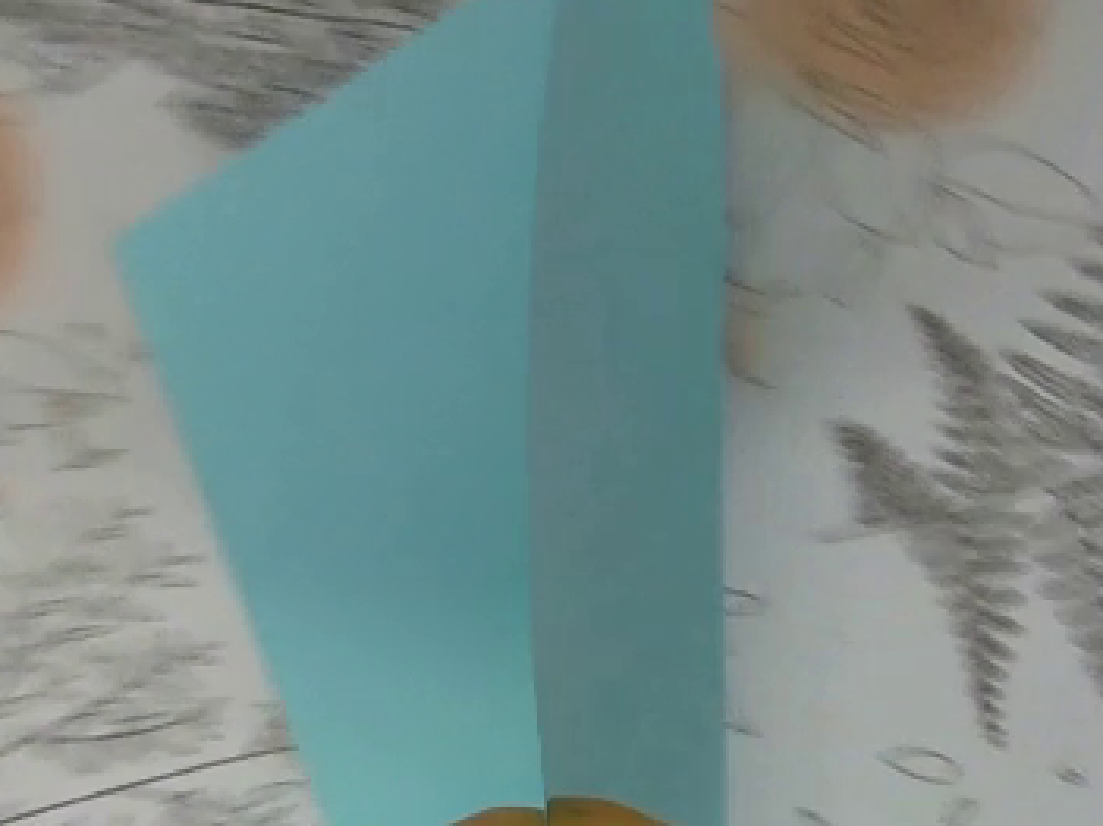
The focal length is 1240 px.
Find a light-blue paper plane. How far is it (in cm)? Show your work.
Location: (428, 321)
Opposite edges: (147, 343), (721, 309)
Span in pixels = sqrt((721 - 147)^2 + (343 - 309)^2) = 575 px
Physical span: about 8.3 cm
Depth = focal length * physical span / span in pixels = 1240 * 8.3 / 575 = 17.9 cm
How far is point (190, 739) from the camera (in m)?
0.18
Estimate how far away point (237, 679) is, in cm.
17.9
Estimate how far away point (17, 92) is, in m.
0.18
